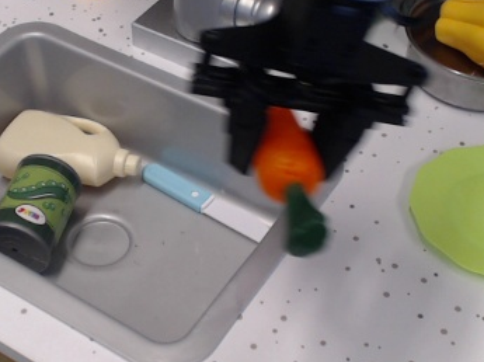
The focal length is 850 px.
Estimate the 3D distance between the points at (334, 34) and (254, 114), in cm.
5.1
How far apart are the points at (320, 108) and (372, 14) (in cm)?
5.9
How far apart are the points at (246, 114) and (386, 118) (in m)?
0.07
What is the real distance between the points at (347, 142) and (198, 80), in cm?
7.3
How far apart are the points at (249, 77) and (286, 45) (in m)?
0.02
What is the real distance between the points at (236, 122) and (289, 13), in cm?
5.2
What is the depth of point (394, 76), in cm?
36.4
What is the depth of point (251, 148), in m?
0.38
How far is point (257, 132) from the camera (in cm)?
37.6
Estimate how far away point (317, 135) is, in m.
0.41
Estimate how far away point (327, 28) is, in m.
0.34
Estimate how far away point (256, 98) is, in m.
0.36
